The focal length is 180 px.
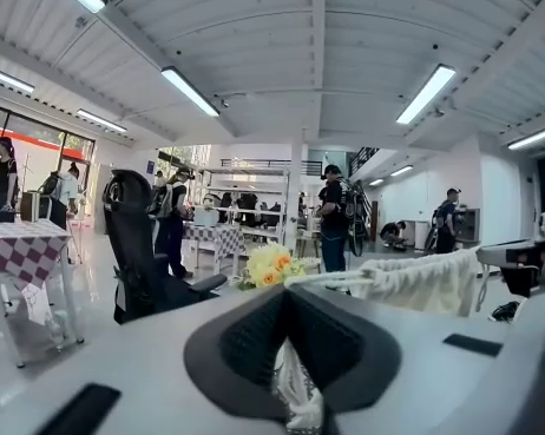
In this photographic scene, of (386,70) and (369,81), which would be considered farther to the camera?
(369,81)

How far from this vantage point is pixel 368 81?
180.2 centimetres

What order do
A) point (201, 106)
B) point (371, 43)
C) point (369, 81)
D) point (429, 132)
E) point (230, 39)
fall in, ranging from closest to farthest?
point (371, 43)
point (230, 39)
point (369, 81)
point (201, 106)
point (429, 132)

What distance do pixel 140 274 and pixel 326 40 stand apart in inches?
98.53

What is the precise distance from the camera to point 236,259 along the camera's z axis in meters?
2.637

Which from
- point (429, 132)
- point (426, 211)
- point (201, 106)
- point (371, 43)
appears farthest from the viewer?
point (426, 211)

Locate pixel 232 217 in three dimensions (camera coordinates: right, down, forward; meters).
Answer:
(-0.971, 0.007, 4.340)

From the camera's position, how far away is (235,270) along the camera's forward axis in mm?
2653

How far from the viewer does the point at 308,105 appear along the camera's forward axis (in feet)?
8.522

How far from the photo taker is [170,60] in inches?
64.32

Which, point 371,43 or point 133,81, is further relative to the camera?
point 133,81

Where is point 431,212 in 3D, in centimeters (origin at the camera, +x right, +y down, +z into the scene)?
(406.0, -2.4, 360.2)

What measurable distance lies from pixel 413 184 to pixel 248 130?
4869mm

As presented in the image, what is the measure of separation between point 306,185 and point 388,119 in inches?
103.71

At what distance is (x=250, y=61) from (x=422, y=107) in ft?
7.481

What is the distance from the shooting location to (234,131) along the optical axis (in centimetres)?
373.2

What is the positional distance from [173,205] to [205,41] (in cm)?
200.4

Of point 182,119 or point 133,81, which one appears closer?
point 133,81

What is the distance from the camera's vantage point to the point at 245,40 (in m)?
1.404

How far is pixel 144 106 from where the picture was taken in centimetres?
271.9

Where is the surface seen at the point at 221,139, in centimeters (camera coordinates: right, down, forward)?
(-126.2, -185.8, 397.3)

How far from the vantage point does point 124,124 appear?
125.61 inches

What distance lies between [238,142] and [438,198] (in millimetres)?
5151
